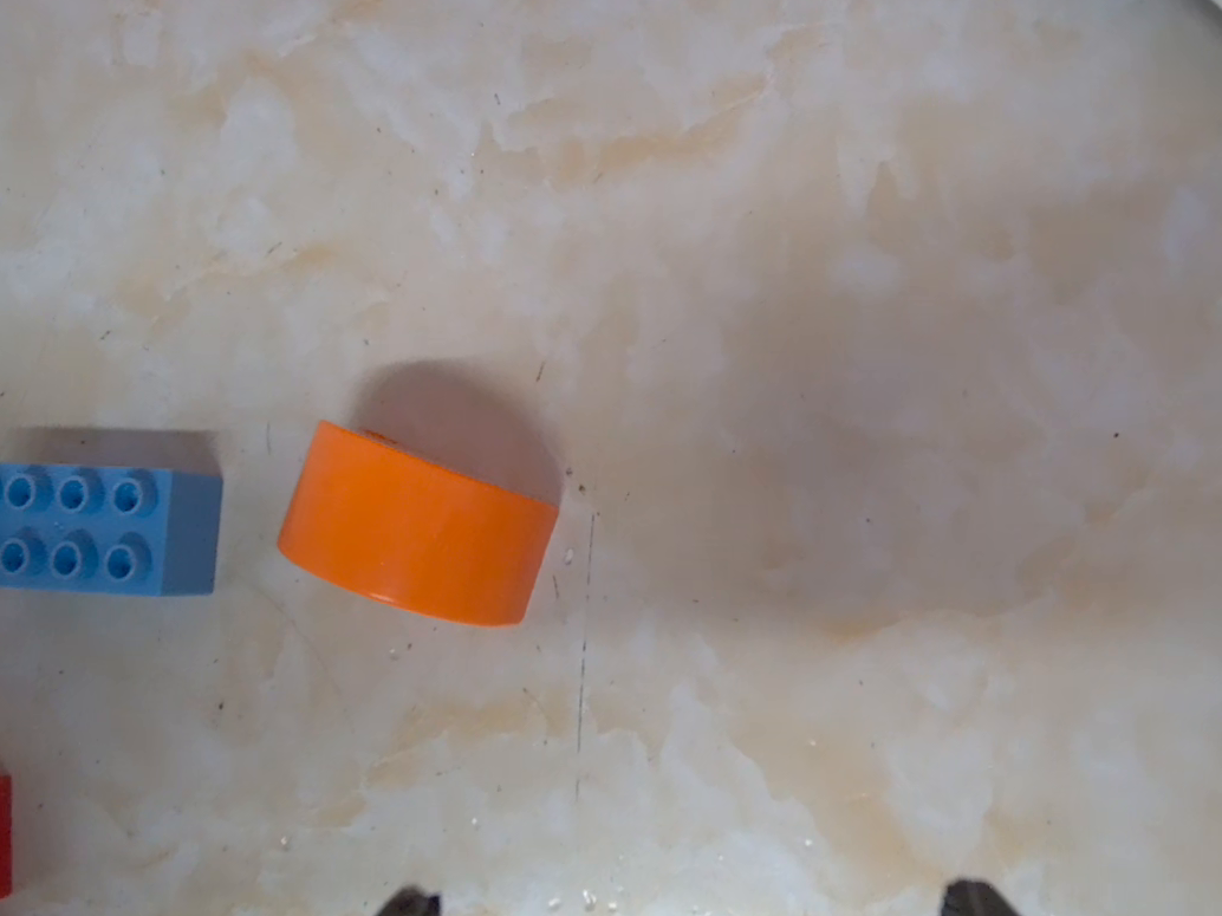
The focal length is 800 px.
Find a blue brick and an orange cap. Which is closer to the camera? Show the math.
Blue brick: pixel (63, 526), depth ≈ 21.6 cm
Orange cap: pixel (417, 536), depth ≈ 18.5 cm
Compare the depths: 18.5 < 21.6
Closer: orange cap
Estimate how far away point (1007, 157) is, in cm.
20.6
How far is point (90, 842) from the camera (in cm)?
22.8
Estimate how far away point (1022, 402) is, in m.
0.201
